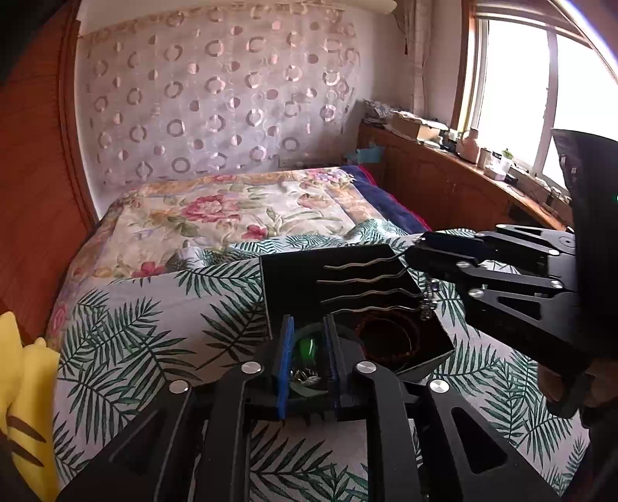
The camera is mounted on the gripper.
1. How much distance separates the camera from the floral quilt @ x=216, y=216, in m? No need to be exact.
0.89 m
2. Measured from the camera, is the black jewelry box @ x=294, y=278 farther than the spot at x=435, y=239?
yep
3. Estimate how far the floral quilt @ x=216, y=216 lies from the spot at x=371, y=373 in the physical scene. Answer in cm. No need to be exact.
93 cm
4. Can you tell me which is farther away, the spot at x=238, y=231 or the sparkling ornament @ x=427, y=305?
the spot at x=238, y=231
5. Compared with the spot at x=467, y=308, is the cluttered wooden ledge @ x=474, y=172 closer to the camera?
nope
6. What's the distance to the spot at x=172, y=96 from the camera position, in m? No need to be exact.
1.22 m
